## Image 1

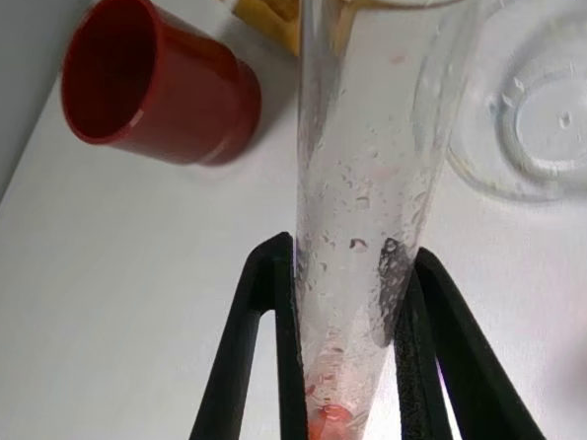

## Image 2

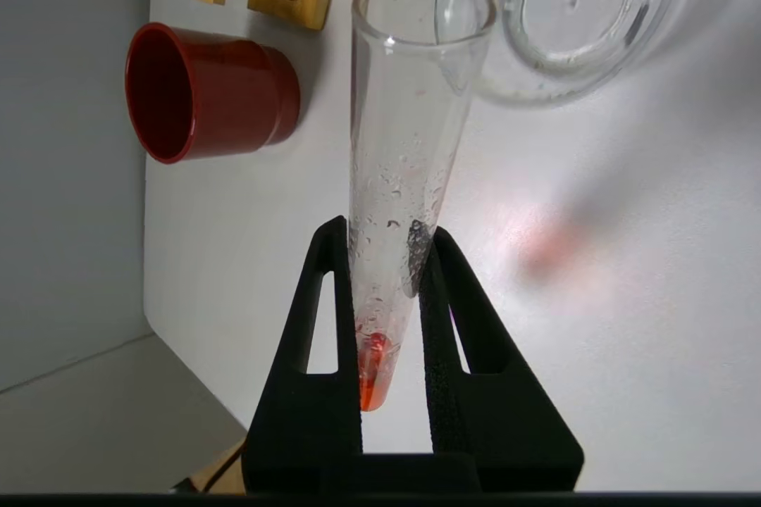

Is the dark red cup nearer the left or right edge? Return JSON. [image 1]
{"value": "left"}

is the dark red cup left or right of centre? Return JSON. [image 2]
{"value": "left"}

